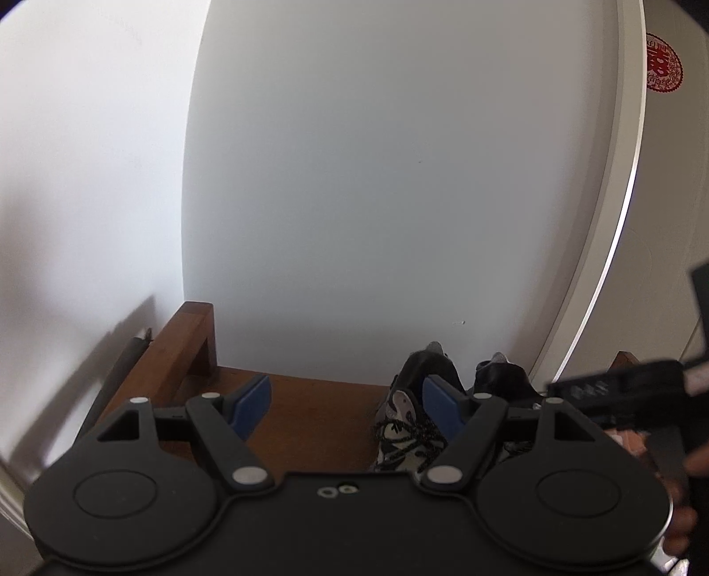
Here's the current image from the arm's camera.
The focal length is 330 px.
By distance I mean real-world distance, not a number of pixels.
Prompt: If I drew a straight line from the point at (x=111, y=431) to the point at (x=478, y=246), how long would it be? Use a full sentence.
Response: The distance separating the point at (x=111, y=431) and the point at (x=478, y=246) is roughly 478 millimetres.

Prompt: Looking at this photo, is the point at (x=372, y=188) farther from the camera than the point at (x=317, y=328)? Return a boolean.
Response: false

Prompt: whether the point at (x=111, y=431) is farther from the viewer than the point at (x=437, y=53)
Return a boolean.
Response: false

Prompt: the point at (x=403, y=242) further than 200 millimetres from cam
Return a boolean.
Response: true

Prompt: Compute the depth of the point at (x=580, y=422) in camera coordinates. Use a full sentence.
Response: The camera is separated from the point at (x=580, y=422) by 75 millimetres.

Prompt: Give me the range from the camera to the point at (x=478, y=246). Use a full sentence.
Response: The point at (x=478, y=246) lies at roughly 459 millimetres from the camera.

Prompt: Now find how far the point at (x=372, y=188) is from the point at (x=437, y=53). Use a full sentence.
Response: In the real scene, the point at (x=437, y=53) and the point at (x=372, y=188) are separated by 214 millimetres, point to point.

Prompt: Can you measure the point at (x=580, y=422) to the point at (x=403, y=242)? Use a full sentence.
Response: The direct distance between the point at (x=580, y=422) and the point at (x=403, y=242) works out to 397 millimetres.

